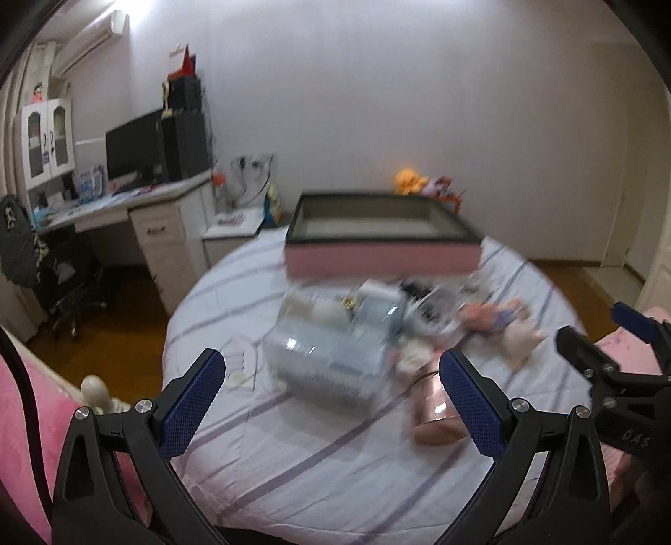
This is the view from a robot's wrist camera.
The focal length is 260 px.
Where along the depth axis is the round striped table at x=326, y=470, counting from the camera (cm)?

Around 13 centimetres

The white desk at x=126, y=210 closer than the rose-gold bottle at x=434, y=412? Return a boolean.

False

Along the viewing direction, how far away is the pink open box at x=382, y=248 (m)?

Around 0.32 metres

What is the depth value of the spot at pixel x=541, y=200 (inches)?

Around 56 inches

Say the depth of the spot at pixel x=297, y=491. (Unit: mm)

Around 119 millimetres

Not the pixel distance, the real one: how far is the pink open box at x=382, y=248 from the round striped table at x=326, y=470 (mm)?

Around 254 millimetres

